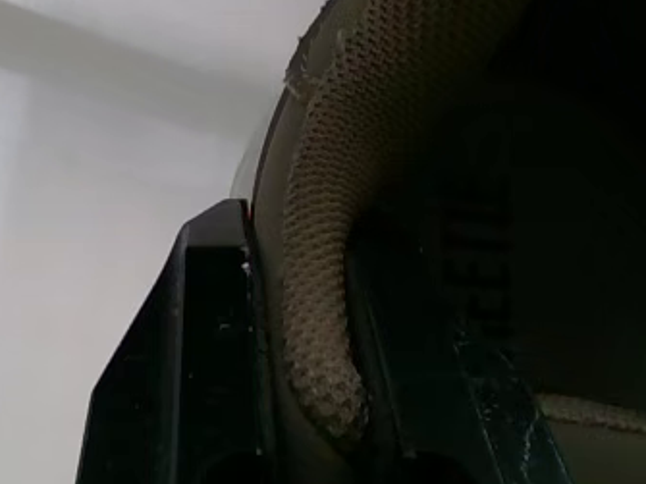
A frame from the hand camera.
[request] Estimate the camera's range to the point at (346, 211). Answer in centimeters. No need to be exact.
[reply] About 8 centimeters.
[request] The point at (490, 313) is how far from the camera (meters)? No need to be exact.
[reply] About 0.11 meters.
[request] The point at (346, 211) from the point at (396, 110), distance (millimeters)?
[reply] About 11 millimeters.
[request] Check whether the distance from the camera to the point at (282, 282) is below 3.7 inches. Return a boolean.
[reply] True
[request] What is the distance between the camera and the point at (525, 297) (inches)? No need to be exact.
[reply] About 4 inches.
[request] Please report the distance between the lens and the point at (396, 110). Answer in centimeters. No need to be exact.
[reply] About 8 centimeters.
